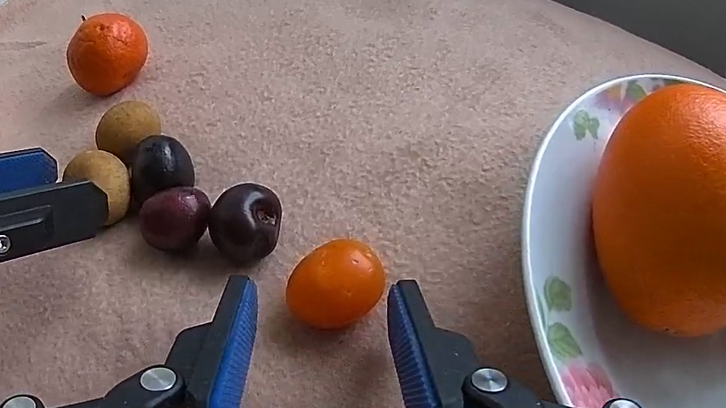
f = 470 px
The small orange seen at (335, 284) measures twenty-nine millimetres across.
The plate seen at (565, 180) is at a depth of one hundred thirty millimetres.
